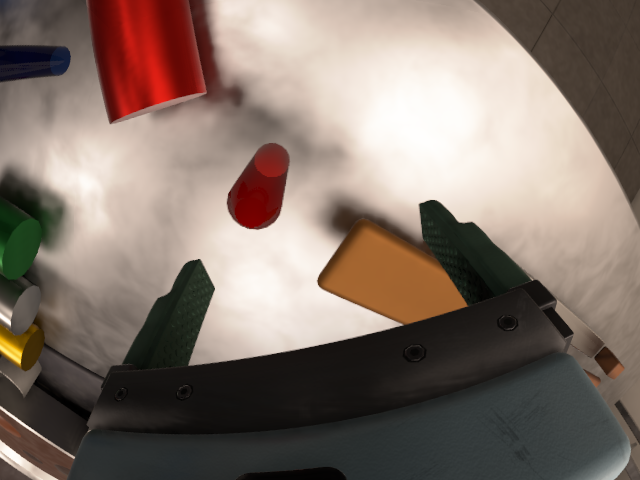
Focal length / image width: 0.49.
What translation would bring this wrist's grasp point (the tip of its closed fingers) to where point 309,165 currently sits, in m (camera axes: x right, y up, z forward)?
(-0.003, 0.058, 0.072)

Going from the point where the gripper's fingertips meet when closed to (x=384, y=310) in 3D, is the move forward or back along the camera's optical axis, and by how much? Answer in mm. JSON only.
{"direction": "forward", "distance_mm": 74}

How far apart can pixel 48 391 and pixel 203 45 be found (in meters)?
0.57

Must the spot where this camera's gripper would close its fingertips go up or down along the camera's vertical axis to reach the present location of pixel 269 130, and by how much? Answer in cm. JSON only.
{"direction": "up", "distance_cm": 8.2}

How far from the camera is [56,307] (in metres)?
0.28

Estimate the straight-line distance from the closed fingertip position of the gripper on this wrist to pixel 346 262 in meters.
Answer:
0.06

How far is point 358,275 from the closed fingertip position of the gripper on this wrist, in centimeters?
6.8

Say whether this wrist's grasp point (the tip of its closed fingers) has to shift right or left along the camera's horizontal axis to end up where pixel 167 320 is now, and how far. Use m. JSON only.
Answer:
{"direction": "left", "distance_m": 0.055}

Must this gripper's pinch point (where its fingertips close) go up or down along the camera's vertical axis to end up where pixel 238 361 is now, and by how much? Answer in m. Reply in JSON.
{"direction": "down", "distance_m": 0.023}

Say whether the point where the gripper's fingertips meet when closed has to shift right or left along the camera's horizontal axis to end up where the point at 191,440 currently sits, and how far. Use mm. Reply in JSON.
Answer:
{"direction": "left", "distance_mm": 20}

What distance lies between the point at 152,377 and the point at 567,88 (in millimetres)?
1661

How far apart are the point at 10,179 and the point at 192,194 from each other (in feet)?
0.71

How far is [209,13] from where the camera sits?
16.7 centimetres

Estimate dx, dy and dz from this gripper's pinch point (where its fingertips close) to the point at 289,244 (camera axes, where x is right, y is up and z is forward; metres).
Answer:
(-0.020, 0.001, 0.101)

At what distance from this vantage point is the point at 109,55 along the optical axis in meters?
0.12

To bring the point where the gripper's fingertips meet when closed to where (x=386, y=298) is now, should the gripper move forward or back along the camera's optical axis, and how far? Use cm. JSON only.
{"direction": "forward", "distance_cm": 6.8}

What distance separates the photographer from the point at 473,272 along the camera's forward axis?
93 millimetres

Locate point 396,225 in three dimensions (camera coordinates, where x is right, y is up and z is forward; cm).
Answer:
(6.2, 1.2, 25.0)

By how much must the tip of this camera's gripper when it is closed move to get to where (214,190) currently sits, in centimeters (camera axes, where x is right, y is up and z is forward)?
(-7.6, 4.2, 7.6)

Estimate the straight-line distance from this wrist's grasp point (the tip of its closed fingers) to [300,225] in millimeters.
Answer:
96
